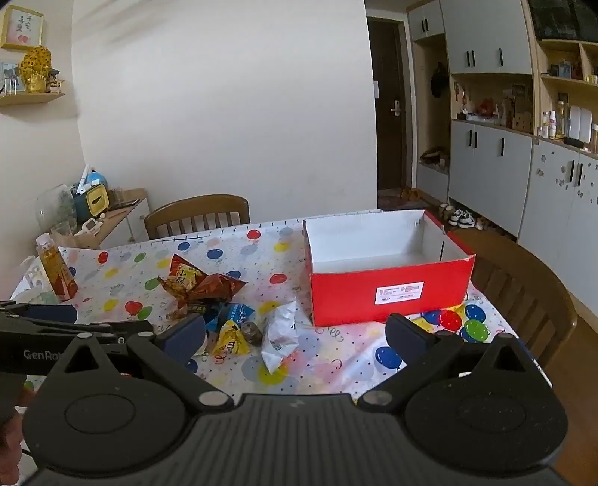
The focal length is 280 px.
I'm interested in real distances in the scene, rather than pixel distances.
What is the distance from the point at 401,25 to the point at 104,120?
3.06m

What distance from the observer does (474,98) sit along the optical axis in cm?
202.2

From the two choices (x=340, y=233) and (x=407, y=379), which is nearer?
(x=407, y=379)

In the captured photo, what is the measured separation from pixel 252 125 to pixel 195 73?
0.41 meters

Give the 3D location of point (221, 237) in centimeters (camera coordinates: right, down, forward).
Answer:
(-21.4, -3.6, 78.8)

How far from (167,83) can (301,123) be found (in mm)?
726

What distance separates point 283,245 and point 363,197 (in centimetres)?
99.3

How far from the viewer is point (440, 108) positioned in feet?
8.58

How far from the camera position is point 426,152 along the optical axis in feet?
9.34

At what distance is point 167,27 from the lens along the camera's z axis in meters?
0.97

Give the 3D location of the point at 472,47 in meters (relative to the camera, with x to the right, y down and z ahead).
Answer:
(1.460, -1.663, 1.490)

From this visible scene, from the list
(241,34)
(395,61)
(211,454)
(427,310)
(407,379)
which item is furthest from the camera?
(395,61)

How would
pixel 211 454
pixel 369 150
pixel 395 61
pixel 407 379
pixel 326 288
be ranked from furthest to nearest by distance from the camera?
pixel 395 61 → pixel 369 150 → pixel 326 288 → pixel 407 379 → pixel 211 454

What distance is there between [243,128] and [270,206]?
1.463 ft

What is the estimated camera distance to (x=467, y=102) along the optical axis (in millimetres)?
2051

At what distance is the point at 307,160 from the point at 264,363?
1213 mm

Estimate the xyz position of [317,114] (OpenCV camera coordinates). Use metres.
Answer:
(0.113, -0.688, 1.313)

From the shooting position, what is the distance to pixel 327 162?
56.63 inches

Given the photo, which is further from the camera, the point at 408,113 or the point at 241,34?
the point at 408,113

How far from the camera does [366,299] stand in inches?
16.42

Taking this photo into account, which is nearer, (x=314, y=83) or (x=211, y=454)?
(x=211, y=454)

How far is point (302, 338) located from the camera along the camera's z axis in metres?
0.43

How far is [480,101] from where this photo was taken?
196.9 cm
